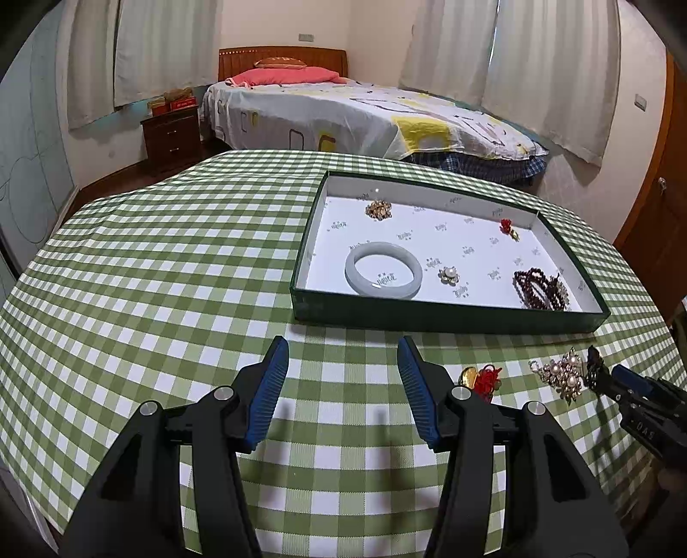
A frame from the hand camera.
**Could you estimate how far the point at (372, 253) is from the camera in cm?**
Approx. 25.8 centimetres

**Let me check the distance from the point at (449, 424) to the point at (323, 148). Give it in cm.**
Approx. 78.5 centimetres

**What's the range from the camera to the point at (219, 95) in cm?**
Approx. 138.7 centimetres

